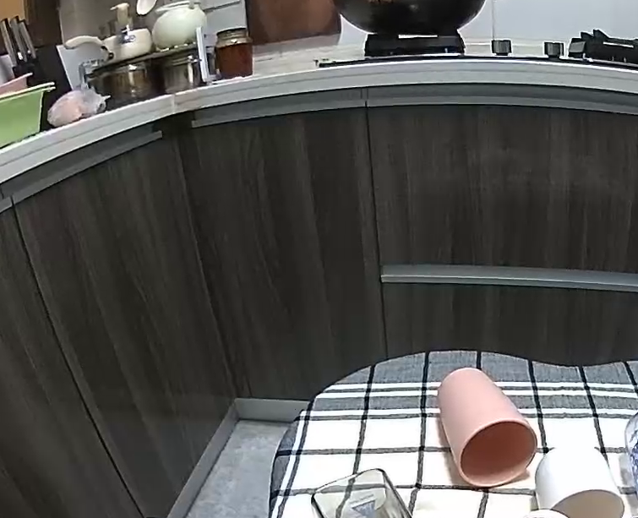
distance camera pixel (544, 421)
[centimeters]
47.3
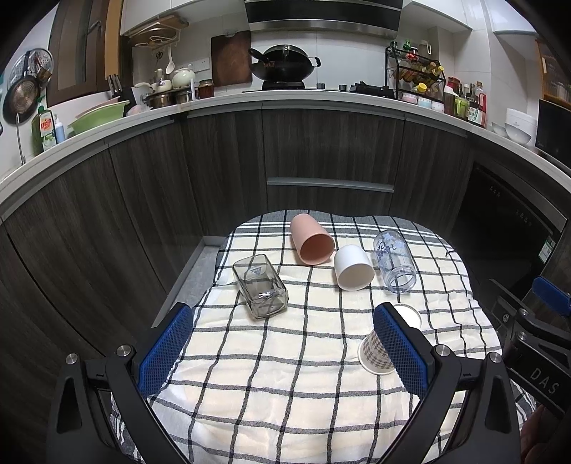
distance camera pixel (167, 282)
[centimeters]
85.5
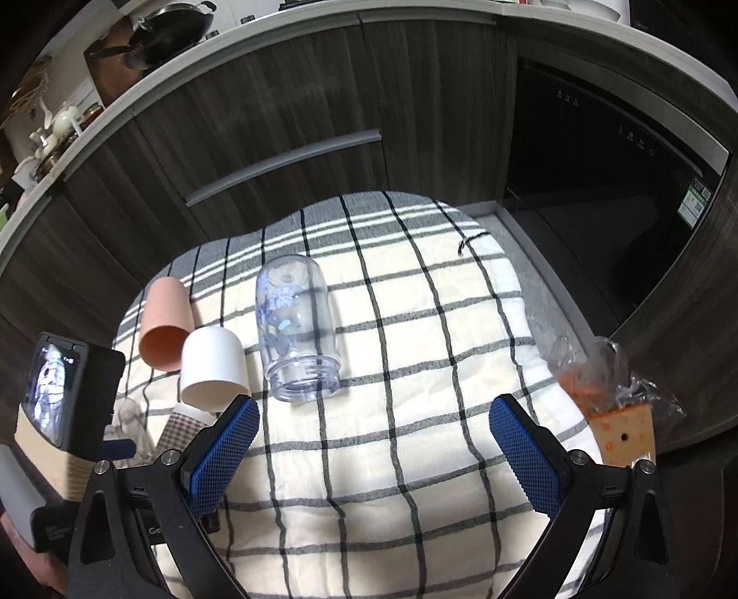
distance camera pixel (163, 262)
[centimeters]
77.9
